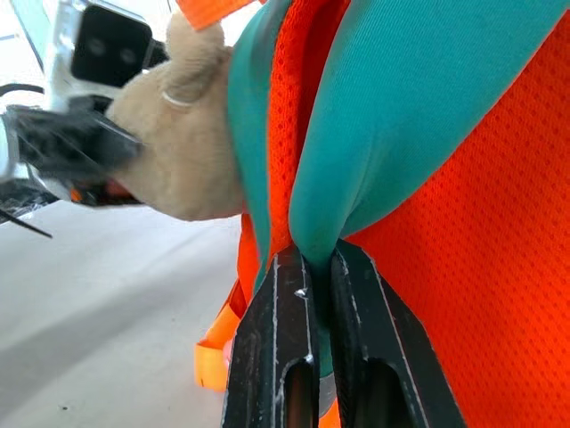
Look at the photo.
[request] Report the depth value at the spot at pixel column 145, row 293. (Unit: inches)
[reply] Roughly 14.7in.
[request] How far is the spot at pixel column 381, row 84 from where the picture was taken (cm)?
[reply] Roughly 7.1cm.
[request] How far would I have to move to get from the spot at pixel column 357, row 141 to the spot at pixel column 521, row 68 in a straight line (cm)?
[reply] Roughly 3.7cm.
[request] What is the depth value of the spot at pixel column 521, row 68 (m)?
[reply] Roughly 0.072m.
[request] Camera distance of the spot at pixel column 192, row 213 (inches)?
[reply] Roughly 5.9in.
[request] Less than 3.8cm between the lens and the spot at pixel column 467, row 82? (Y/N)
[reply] N.
